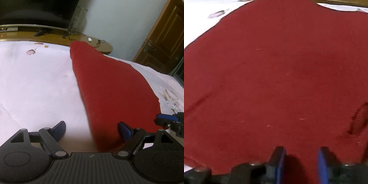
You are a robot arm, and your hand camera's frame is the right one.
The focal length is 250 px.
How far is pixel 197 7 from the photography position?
0.514m

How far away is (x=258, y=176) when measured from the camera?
10.1 centimetres

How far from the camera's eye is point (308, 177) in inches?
5.76

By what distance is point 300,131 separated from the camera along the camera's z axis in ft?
0.563
